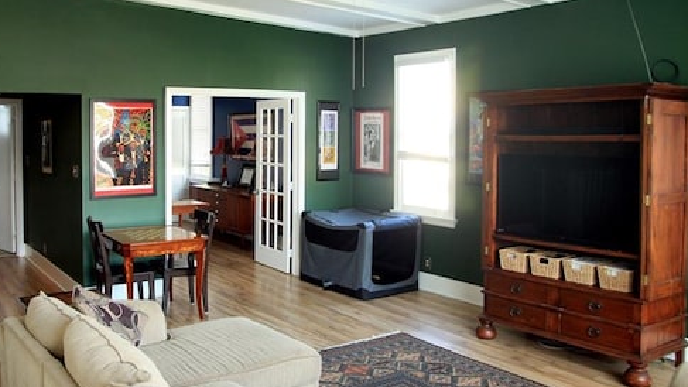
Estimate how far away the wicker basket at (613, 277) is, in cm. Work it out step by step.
Opposite edges: (597, 277), (634, 277)
Physical span ≈ 24.5 cm
Apparent span = 634 − 597 = 37 px
Focal length ≈ 650 px
Distance = focal length × physical span ÷ apparent span = 650 × 24.5 ÷ 37 = 430.4 cm
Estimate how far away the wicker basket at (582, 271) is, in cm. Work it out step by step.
Opposite edges: (562, 262), (599, 262)
Physical span ≈ 25.4 cm
Apparent span = 599 − 562 = 37 px
Distance = focal length × physical span ÷ apparent span = 650 × 25.4 ÷ 37 = 446.2 cm
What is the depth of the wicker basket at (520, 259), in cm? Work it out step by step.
Opposite edges: (498, 250), (537, 250)
Physical span ≈ 29.4 cm
Apparent span = 537 − 498 = 39 px
Distance = focal length × physical span ÷ apparent span = 650 × 29.4 ÷ 39 = 490.0 cm
